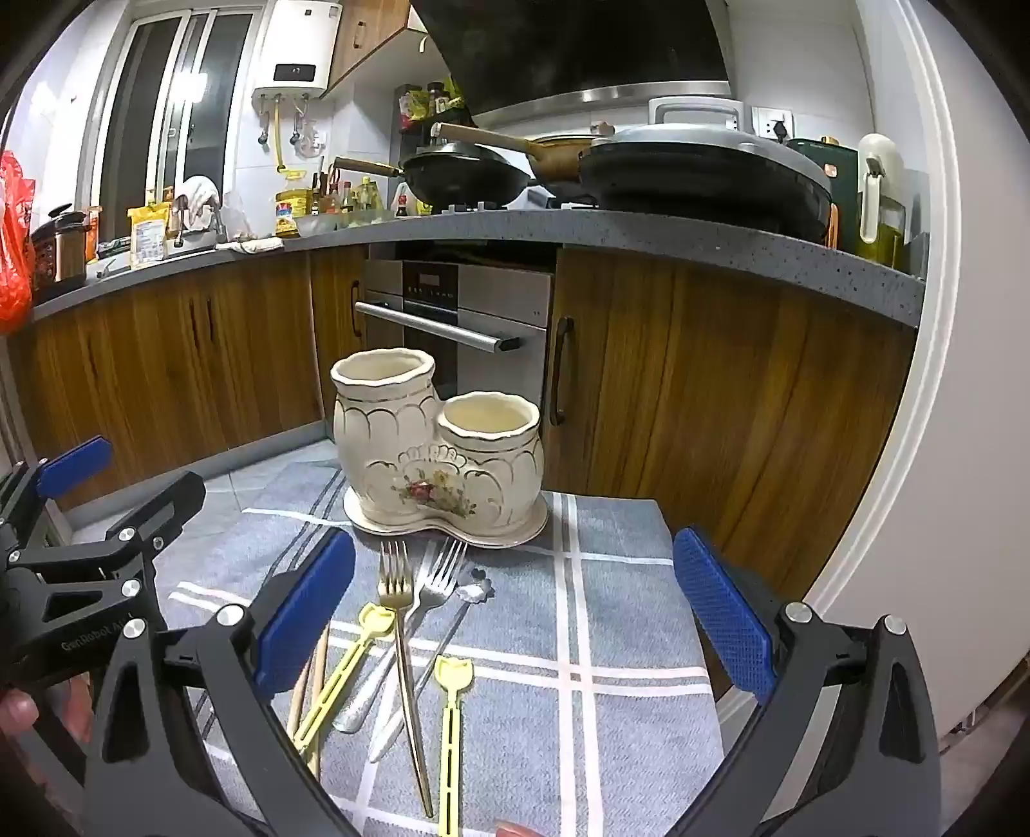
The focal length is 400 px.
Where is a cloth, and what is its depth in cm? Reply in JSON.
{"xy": [588, 707], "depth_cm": 19.9}
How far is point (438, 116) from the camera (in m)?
1.14
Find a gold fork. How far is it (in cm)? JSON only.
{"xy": [394, 570], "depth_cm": 30.1}
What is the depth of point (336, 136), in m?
1.33
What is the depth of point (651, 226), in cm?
35.1
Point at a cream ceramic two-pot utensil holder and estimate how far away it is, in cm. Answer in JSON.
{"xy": [387, 402], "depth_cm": 27.5}
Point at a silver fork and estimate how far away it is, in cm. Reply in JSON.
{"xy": [441, 579], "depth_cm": 29.7}
